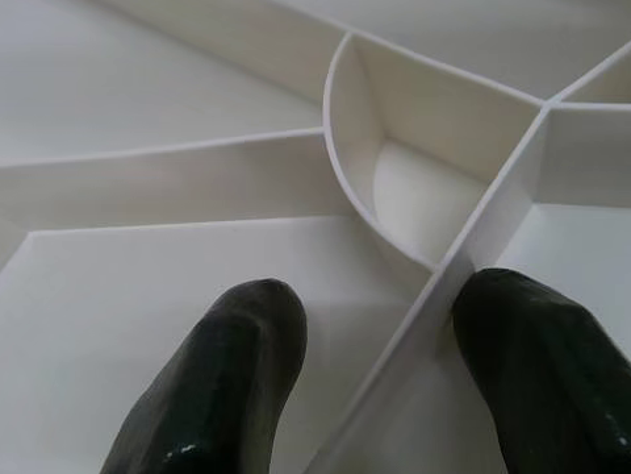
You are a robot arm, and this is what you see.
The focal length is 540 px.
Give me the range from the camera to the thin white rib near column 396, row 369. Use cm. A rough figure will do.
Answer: 9
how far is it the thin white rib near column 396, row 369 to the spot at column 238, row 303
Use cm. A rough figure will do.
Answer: 3
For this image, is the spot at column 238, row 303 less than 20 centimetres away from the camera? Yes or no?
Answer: yes
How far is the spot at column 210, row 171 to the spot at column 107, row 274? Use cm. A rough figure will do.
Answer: 5
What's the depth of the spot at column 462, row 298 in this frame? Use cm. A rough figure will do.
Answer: 9
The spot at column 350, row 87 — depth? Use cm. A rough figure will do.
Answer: 12
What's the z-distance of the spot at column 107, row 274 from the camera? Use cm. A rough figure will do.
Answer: 15
